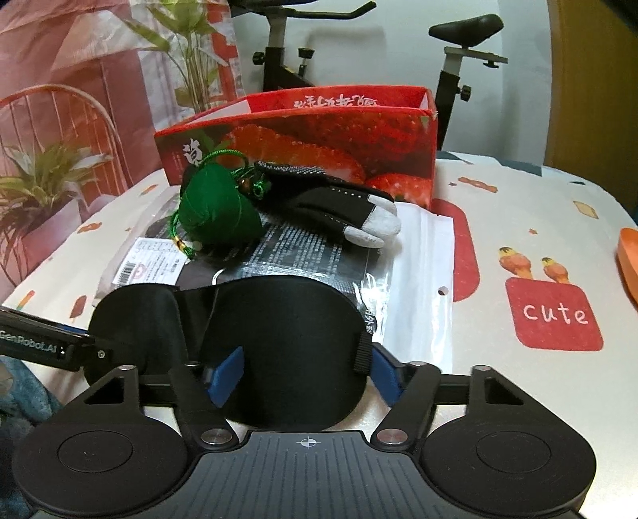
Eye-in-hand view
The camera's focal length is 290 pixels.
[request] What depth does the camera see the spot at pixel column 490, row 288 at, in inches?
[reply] 8.4 in.
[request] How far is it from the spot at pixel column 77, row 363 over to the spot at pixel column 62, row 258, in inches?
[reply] 14.1 in.
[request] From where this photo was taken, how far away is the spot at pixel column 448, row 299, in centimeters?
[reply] 19.0 cm.
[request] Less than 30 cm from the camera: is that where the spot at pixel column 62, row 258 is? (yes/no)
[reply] No.
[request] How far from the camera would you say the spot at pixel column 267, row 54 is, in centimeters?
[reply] 80.6 cm.
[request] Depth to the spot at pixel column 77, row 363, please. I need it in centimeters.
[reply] 14.2 cm.
